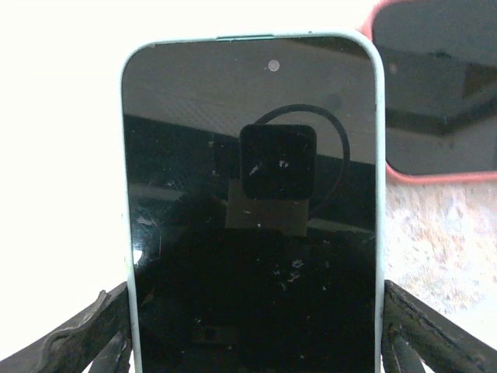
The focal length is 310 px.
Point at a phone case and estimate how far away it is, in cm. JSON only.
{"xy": [396, 176], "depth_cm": 11.2}
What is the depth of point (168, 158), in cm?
8.5
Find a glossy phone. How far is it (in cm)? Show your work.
Position in the image: (254, 134)
Opposite edges: (129, 203), (383, 200)
Span in pixels = sqrt((383 - 129)^2 + (203 - 200)^2) = 254 px
Physical span: about 7.1 cm
Distance = focal length * physical span / span in pixels = 310 * 7.1 / 254 = 8.7 cm
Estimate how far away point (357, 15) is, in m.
0.13
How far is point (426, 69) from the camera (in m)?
0.11
